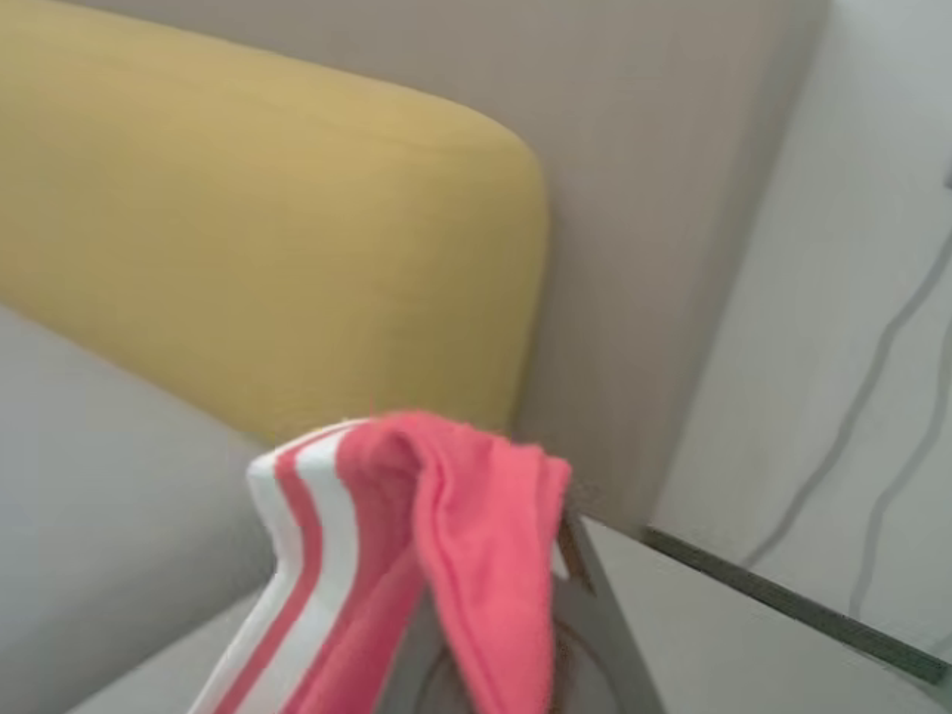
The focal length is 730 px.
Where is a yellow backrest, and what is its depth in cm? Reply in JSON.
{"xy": [246, 213], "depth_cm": 71.1}
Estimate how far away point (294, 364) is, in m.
0.739
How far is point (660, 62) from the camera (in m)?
0.778
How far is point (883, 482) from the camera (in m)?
1.076
